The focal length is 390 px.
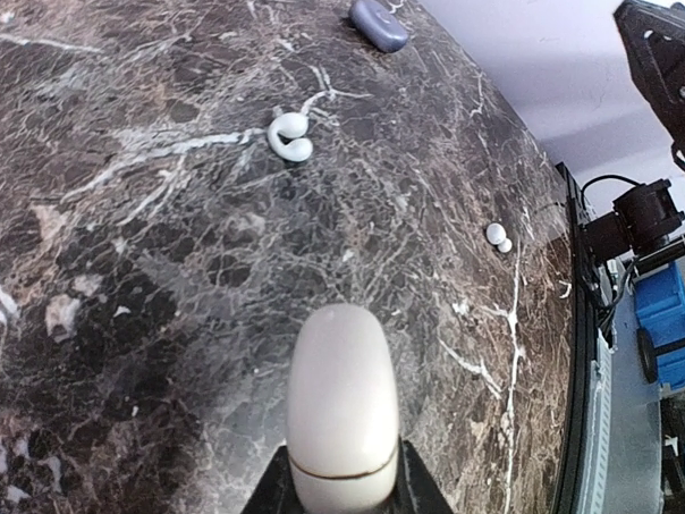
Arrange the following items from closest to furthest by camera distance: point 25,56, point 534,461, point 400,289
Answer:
1. point 25,56
2. point 400,289
3. point 534,461

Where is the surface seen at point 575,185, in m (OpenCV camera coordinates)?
(0.434, -0.132, 0.629)

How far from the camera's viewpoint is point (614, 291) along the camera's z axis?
48.5cm

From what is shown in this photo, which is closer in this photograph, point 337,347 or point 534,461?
point 337,347

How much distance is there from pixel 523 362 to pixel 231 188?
24.3 cm

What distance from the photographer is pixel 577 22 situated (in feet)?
1.543

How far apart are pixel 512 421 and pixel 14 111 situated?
0.333m

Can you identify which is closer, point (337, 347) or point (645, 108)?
point (337, 347)

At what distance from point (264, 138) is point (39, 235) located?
12.3cm

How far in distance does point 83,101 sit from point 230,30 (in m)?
0.118

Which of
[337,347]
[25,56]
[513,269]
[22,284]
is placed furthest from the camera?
[513,269]

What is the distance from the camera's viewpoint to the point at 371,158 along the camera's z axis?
0.247 metres

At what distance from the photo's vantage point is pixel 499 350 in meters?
0.257

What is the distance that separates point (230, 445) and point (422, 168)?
0.229 meters

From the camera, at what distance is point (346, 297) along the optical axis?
7.46 inches

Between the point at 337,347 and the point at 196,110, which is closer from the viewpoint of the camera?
the point at 337,347

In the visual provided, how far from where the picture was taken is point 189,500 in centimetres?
11.0

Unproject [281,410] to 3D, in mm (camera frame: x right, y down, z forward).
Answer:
(-24, 61, 146)

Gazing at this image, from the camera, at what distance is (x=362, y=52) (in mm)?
307

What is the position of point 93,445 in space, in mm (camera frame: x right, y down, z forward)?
(-80, 61, 98)

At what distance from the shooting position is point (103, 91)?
146mm

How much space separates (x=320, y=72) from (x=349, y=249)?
0.137 m

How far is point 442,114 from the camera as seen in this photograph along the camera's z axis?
35.2cm
